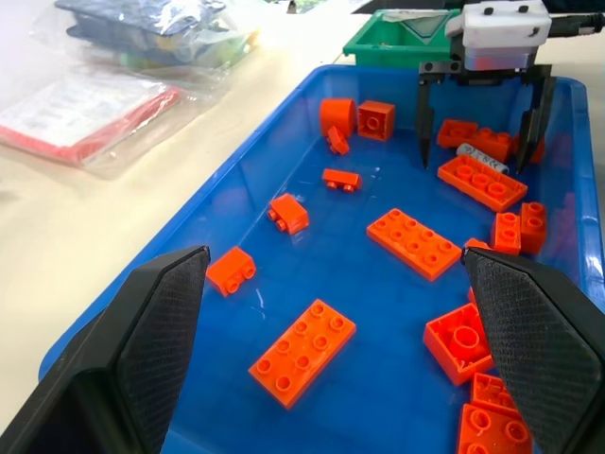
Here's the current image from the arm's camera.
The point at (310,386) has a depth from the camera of 0.202 meters.
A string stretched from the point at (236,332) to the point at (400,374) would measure 0.100 meters.
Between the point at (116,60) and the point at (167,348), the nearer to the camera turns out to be the point at (167,348).
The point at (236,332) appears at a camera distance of 0.233 meters.
